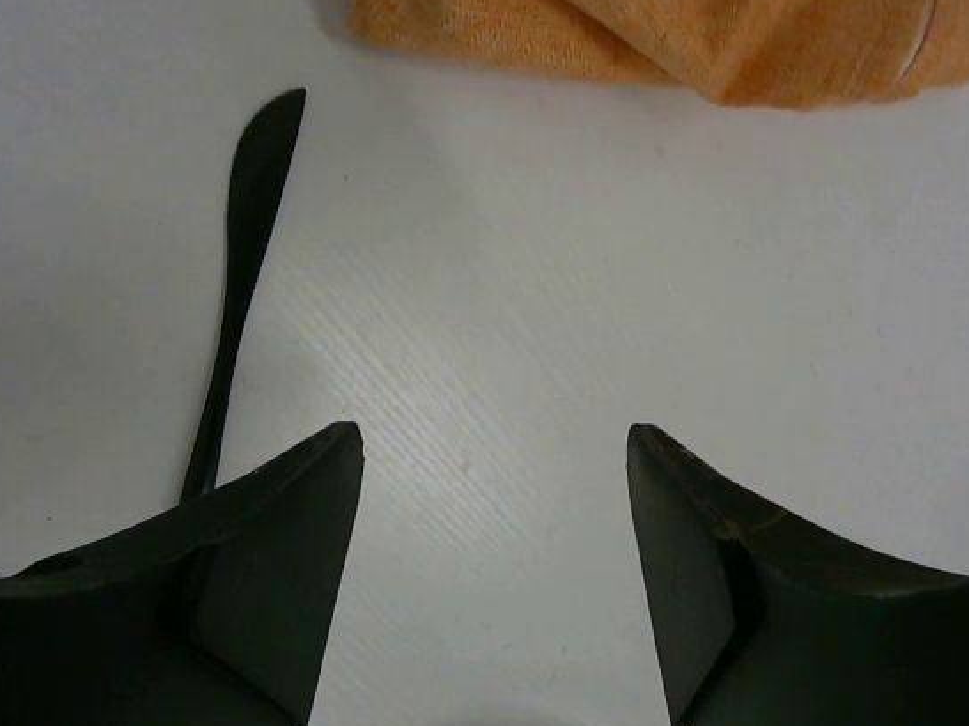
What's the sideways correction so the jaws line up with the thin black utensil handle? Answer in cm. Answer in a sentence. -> The side offset from the fingertips to the thin black utensil handle works out to 7.3 centimetres to the left.
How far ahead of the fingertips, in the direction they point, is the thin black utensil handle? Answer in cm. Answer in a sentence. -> The approach depth from the fingertips to the thin black utensil handle is about 9.0 centimetres.
